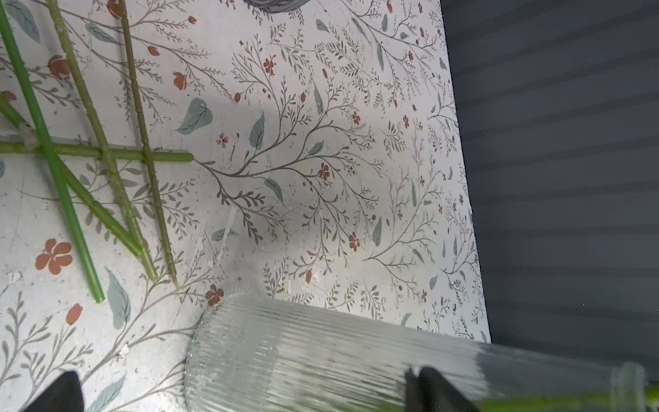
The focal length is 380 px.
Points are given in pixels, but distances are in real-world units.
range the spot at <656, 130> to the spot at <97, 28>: 28 inches
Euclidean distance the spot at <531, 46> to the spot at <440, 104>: 8 inches
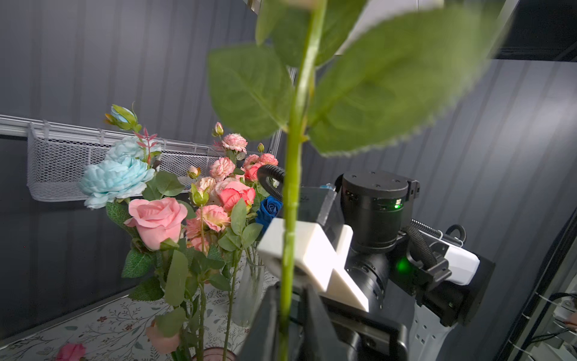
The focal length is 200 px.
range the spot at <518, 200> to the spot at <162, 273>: 35 inches
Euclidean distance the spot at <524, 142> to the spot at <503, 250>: 12 inches
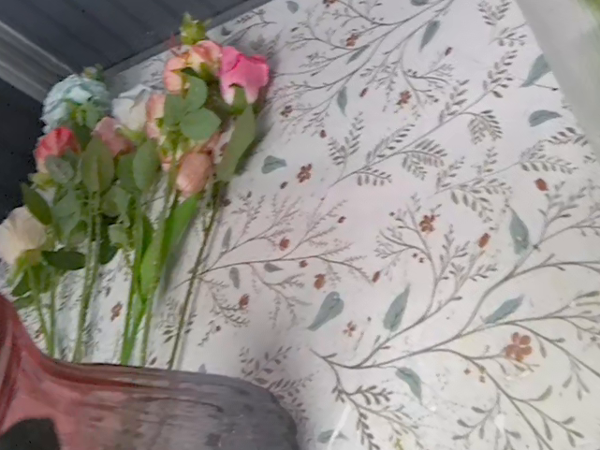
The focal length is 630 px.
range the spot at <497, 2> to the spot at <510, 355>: 10 inches
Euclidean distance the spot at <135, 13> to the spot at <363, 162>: 19 inches
